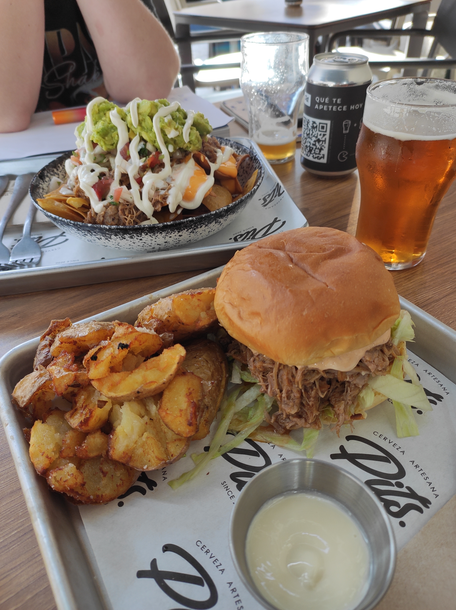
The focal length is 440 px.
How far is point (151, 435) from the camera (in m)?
0.208
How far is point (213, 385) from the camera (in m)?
0.233
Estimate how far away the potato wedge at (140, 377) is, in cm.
23.3
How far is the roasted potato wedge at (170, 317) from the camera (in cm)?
29.2
